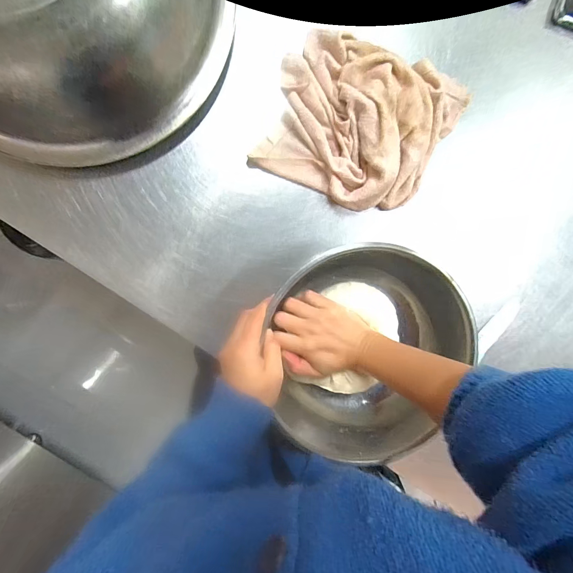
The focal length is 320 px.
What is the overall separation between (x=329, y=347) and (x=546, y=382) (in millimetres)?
204

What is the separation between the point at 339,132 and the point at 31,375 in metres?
1.442

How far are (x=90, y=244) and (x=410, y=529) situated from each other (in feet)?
1.426

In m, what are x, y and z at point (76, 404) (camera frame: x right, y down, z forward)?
(-0.888, 0.502, 1.352)

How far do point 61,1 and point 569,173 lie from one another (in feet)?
2.092

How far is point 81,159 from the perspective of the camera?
0.378 metres

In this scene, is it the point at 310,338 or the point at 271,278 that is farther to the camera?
the point at 271,278

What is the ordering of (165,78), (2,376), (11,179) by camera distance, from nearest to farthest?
(165,78), (11,179), (2,376)

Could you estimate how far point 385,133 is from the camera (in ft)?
1.261

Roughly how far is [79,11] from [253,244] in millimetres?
269

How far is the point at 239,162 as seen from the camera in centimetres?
41.2

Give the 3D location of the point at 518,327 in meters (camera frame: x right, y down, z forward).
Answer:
(0.345, 0.062, 0.475)

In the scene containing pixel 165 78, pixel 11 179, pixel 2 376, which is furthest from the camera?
pixel 2 376

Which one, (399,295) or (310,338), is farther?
(399,295)

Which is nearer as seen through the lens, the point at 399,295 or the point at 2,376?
the point at 399,295

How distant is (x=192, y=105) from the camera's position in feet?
1.252

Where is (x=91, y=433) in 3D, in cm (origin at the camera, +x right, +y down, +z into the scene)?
(-83.9, 63.3, 137.2)

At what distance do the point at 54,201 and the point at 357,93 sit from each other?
0.393 meters

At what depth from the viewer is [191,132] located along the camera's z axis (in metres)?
0.402

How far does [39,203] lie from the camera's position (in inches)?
15.60

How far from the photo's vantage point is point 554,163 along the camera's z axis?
0.477 meters

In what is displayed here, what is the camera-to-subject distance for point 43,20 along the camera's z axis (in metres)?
0.262

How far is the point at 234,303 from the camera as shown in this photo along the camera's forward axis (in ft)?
1.408
